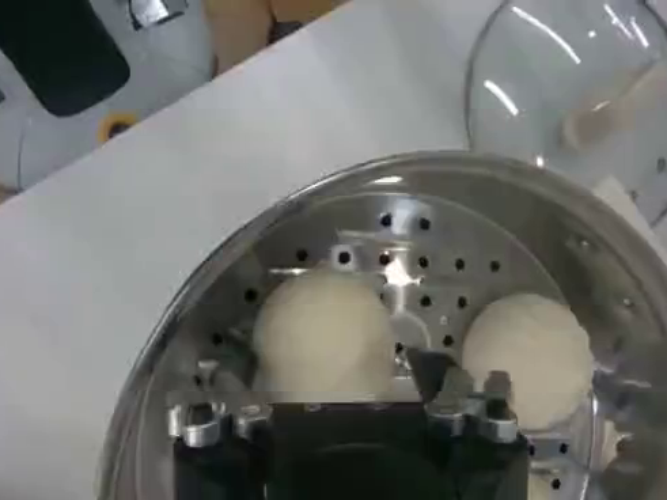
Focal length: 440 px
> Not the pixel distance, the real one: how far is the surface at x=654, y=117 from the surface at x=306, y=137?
The direct distance between the surface at x=654, y=117 and the surface at x=306, y=137 works out to 15.9 in.
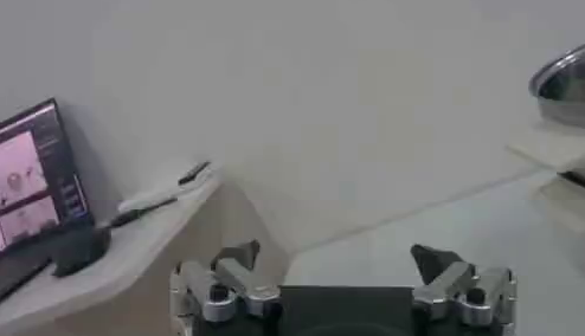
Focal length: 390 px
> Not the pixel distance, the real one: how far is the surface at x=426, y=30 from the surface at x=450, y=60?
The direct distance between the surface at x=426, y=30 and the surface at x=450, y=60 works out to 2.5 in.
